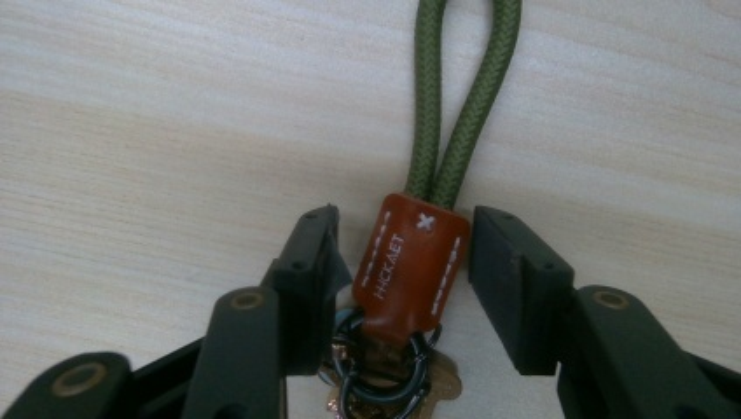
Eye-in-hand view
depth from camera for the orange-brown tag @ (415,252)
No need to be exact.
9 cm
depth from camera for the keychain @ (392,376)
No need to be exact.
9 cm
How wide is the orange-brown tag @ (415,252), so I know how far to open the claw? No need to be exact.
2 cm
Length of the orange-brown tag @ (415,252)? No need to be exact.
3 cm
